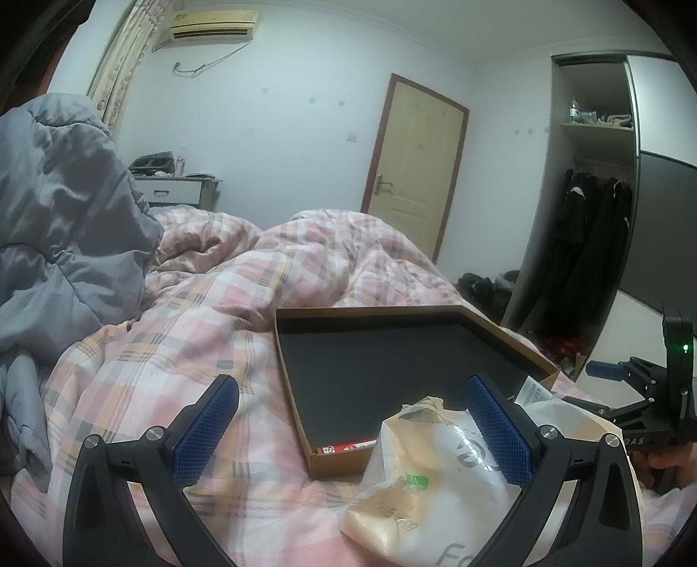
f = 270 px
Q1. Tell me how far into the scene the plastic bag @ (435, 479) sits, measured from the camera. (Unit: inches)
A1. 4

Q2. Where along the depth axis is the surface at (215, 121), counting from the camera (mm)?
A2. 1598

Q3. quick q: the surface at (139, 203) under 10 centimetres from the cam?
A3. No

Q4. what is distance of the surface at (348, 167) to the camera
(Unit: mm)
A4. 2095

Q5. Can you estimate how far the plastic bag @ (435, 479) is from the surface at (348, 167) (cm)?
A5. 231

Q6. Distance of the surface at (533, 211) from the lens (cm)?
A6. 159

